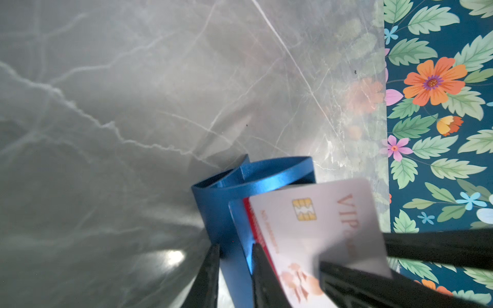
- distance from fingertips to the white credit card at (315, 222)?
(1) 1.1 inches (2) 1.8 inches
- 2
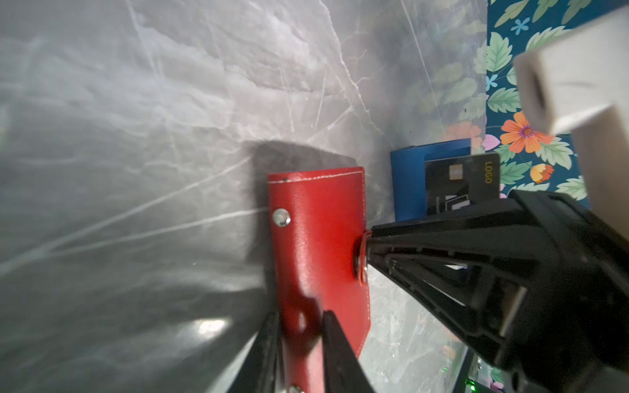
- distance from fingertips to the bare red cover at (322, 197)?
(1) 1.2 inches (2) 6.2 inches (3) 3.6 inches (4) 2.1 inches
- 4
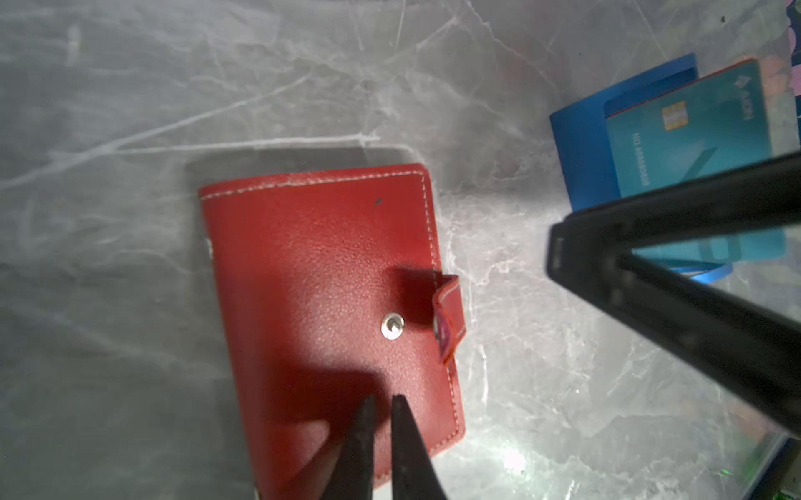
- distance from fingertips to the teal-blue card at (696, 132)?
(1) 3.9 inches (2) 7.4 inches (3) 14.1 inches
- 2
